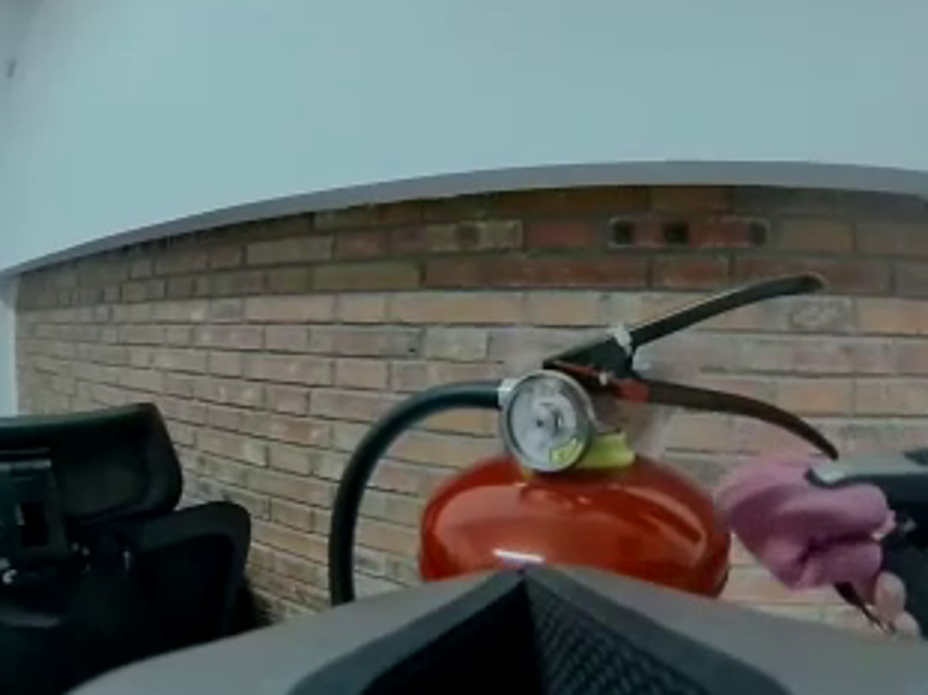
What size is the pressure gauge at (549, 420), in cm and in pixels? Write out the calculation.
True span ≈ 3.7 cm
Opposite edges: (549, 371), (549, 472)
Span in the image = 472 - 371 = 101 px
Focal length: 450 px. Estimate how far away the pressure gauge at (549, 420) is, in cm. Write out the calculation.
Distance = focal length × true span / span in the image = 450 × 3.7 / 101 = 16.5 cm
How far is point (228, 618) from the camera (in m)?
0.556
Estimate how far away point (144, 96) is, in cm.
75.5
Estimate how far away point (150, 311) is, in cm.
94.8
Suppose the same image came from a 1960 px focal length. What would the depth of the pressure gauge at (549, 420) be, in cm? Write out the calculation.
Distance = focal length × true span / span in the image = 1960 × 3.7 / 101 = 71.8 cm
